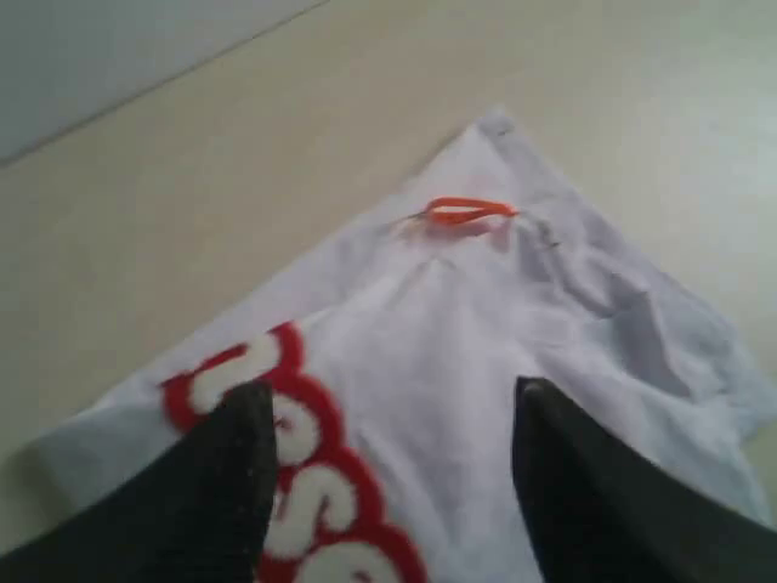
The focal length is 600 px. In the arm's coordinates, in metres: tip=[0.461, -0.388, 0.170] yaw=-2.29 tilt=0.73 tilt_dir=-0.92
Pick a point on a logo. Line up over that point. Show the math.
Logo: at (319, 467)
Where the gripper would land: (321, 460)
Gap right in the image ≈ -0.001 m
Gap up in the image ≈ -0.003 m
Image right, in the arm's axes = (cos(yaw), sin(yaw)) = (cos(-2.29), sin(-2.29)) = (-0.659, -0.752)
Image up, in the arm's axes = (-sin(yaw), cos(yaw)) = (0.752, -0.659)
Move = gap right × image right + gap up × image up = -0.001 × (-0.659, -0.752) + (-0.003) × (0.752, -0.659) = (-0.002, 0.003) m
Target = tip + move = (0.461, -0.388) + (-0.002, 0.003) = (0.459, -0.385) m
Distance to move = √((-0.002)² + 0.003²) = 0.004 m
Already lined up (within 0.02 m)? 0.004 < 0.02, so yes
